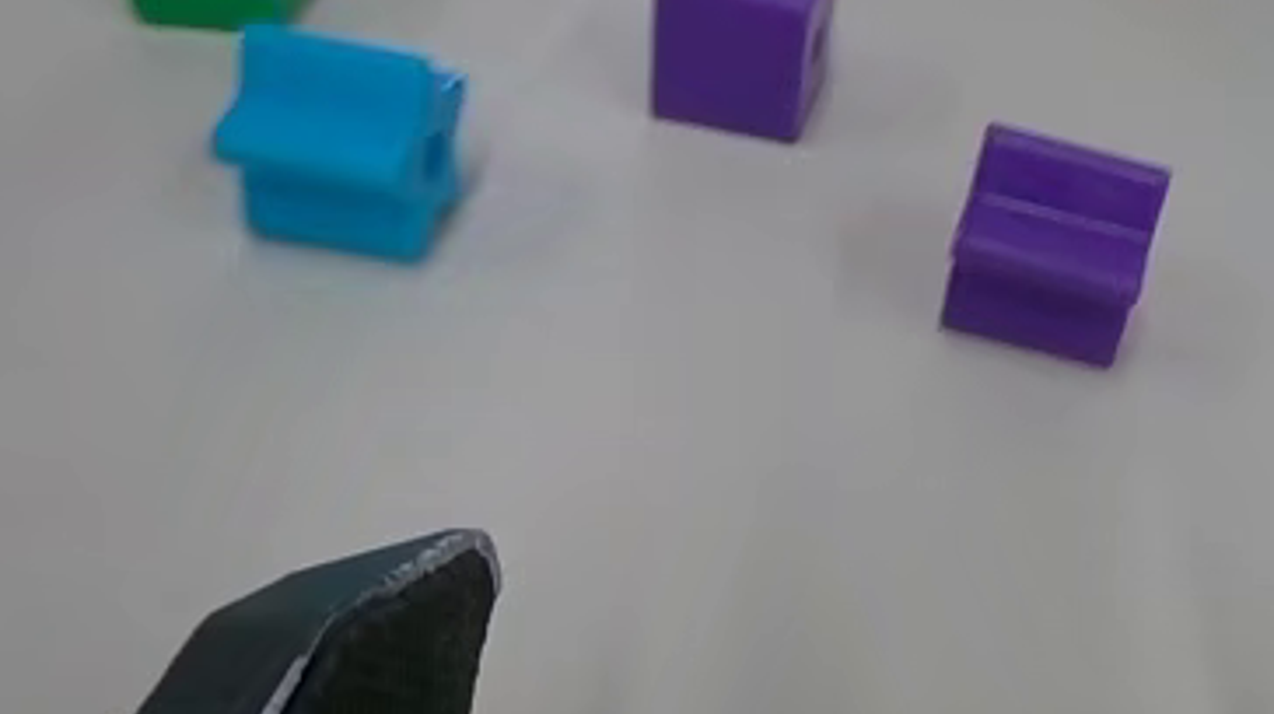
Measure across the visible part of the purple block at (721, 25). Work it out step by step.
Physical span ≈ 3.1 cm
Opposite edges: (657, 13), (825, 45)
Span in pixels = √((825 - 657)² + (45 - 13)²) = 171 px
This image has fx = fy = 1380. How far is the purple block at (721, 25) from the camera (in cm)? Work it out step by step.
Depth = focal length × physical span / span in pixels = 1380 × 3.1 / 171 = 25.0 cm
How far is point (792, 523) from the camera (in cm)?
18.4
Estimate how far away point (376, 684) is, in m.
0.079
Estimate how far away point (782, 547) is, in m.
0.180
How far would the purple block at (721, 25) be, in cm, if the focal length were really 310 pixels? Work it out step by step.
Depth = focal length × physical span / span in pixels = 310 × 3.1 / 171 = 5.6 cm
